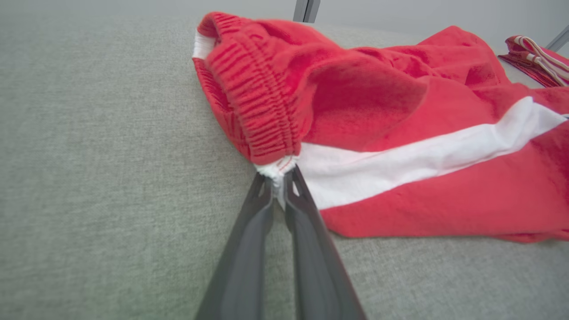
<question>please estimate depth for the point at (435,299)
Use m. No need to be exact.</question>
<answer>0.10m</answer>
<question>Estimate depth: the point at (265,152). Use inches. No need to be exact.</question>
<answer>4in</answer>
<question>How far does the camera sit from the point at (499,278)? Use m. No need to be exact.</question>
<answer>0.11m</answer>
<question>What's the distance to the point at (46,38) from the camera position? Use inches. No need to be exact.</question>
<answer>7in</answer>
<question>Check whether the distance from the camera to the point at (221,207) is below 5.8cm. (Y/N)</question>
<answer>N</answer>
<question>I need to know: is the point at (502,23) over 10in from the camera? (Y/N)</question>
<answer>Y</answer>
